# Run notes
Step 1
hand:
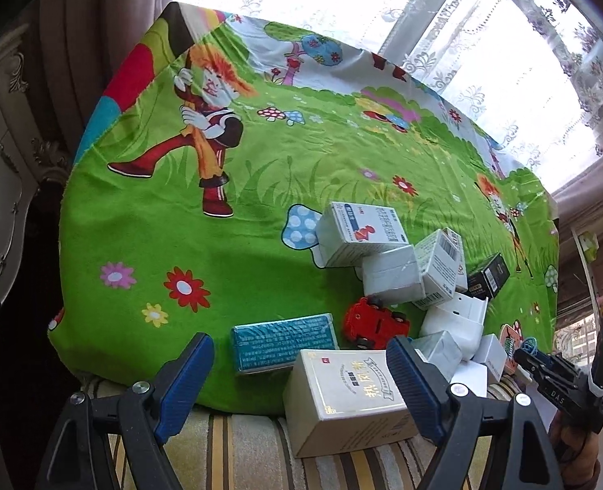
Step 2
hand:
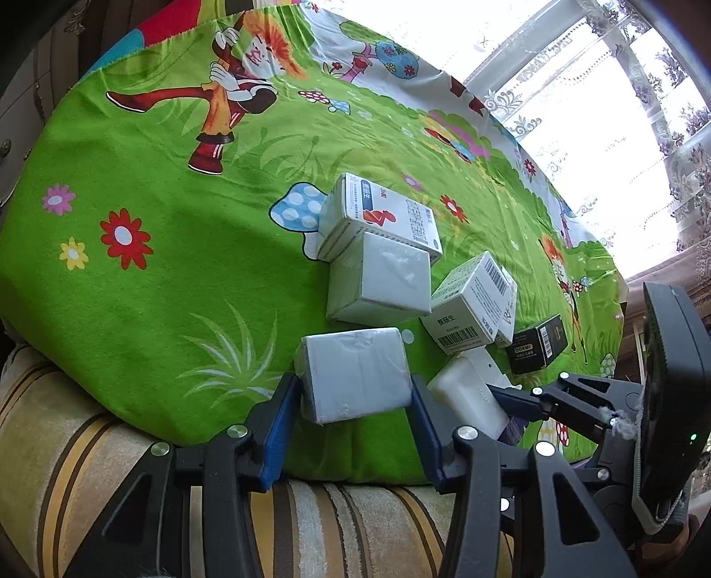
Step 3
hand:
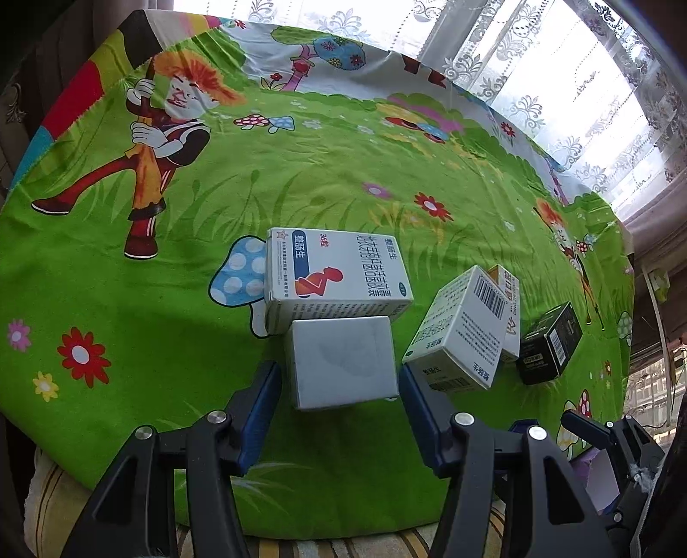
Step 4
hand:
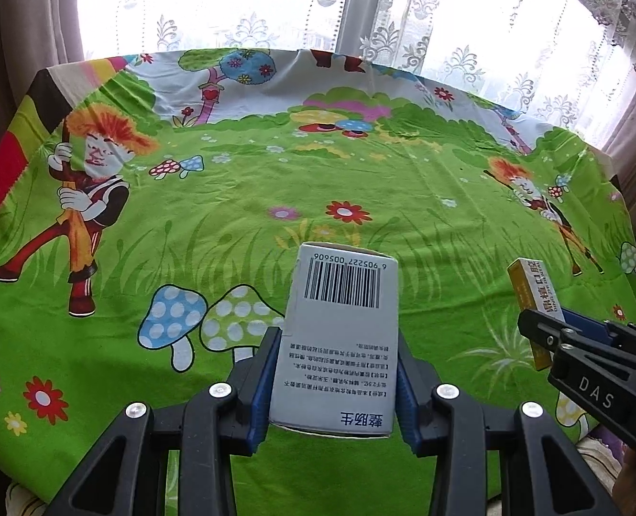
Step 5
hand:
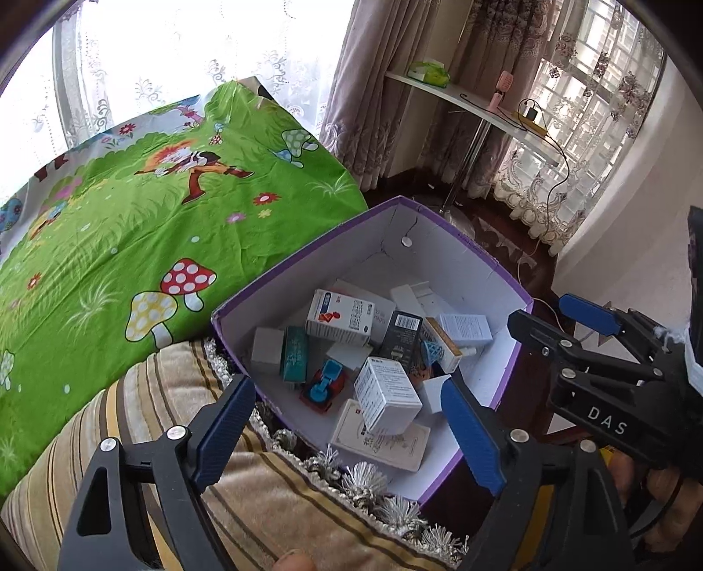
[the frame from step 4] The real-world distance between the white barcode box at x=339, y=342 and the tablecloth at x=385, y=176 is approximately 26.3 centimetres.
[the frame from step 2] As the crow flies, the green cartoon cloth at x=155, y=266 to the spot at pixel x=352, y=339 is 10.7 centimetres.
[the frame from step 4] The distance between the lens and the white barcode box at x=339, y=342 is 9.4 centimetres.
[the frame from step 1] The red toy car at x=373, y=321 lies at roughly 17.3 centimetres from the camera.
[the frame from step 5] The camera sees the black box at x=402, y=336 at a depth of 31.1 centimetres.
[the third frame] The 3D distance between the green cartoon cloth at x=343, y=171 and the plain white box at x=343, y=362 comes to 17.7 centimetres.
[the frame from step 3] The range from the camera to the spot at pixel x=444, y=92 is 36.5 centimetres.
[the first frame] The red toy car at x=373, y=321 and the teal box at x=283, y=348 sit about 7.0 centimetres from each other.
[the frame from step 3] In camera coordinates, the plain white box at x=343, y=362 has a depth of 9.6 centimetres.
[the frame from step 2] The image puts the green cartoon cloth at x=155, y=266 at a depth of 11.5 centimetres.
